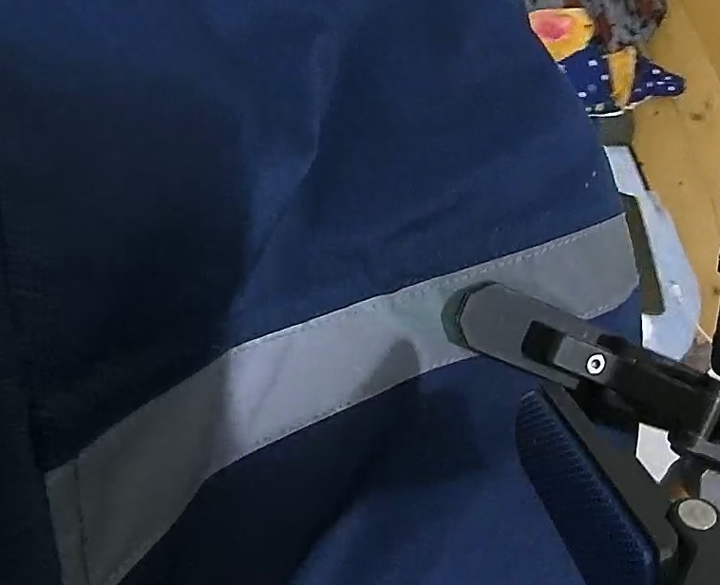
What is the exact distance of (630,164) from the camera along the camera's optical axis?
799mm

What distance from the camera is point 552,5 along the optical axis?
61.4 cm

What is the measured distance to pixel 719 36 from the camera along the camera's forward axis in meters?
0.73

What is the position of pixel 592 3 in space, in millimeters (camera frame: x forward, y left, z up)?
(626, -301, 345)

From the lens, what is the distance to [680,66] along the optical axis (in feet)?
2.55

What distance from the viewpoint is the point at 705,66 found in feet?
2.48

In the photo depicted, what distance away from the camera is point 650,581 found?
64 mm

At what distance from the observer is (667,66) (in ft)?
2.59

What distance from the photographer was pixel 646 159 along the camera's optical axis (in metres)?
0.85

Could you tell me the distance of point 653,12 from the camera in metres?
0.72
